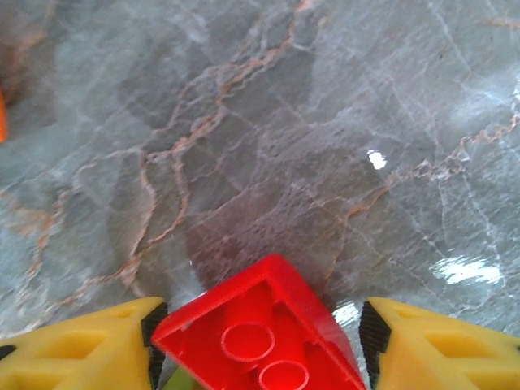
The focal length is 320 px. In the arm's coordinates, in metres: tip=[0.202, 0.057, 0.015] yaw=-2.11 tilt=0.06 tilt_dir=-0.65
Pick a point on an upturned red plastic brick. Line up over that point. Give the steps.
Upturned red plastic brick: pixel (260, 342)
Going straight down, the gripper lands at: (264, 311)
Error right in the picture ≈ -0.001 m
Error up in the picture ≈ 0.005 m, after correcting for the viewing angle (in raw pixels, the point is below the landing spot)
Picture right, in the arm's axes = (cos(yaw), sin(yaw)) = (cos(-2.11), sin(-2.11)) = (-0.513, -0.858)
Picture up, in the arm's axes = (-sin(yaw), cos(yaw)) = (0.858, -0.513)
Move = error right · picture right + error up · picture up = -0.001 · (-0.513, -0.858) + 0.005 · (0.858, -0.513) = (0.005, -0.002) m
Target = tip + move = (0.202, 0.057) + (0.005, -0.002) = (0.207, 0.055) m
Length of the move = √(0.005² + (-0.002)²) = 0.005 m
Already lined up (within 0.02 m)? 0.005 < 0.02, so yes
